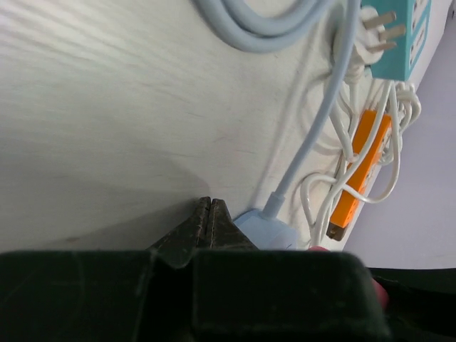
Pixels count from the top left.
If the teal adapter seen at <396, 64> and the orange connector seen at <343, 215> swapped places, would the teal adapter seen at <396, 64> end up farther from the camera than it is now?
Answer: yes
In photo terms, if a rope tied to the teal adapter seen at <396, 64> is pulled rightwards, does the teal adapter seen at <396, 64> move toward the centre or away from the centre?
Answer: away from the centre
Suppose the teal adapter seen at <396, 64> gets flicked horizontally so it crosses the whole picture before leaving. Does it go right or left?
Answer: left
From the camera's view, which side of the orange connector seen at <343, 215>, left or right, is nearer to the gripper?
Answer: left
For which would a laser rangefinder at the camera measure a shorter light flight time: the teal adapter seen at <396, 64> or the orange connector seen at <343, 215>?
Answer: the teal adapter
